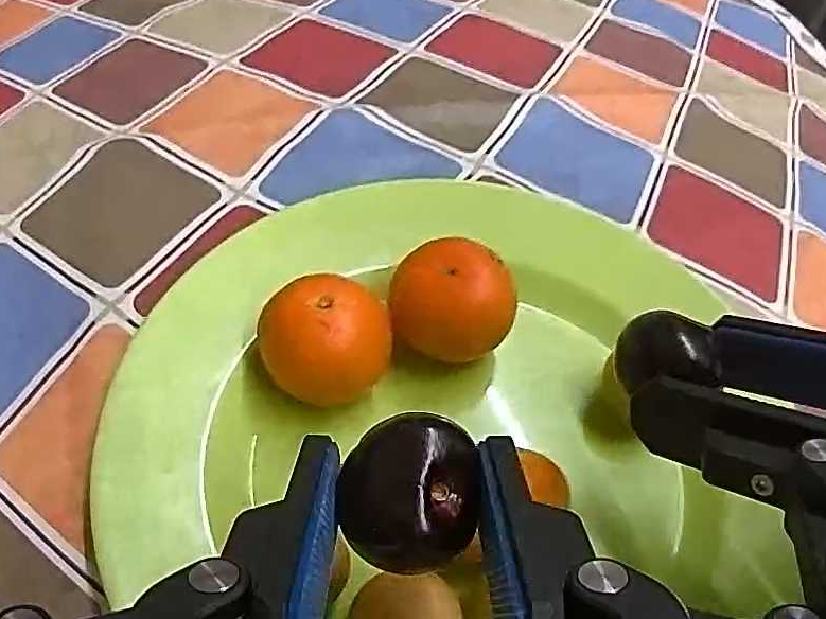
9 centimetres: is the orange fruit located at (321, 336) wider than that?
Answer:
no
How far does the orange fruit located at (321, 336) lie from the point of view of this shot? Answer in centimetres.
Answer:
18.1 centimetres
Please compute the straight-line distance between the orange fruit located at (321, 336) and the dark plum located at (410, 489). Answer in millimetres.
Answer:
81 millimetres
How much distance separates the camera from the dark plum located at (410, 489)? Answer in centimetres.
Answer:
10.6 centimetres
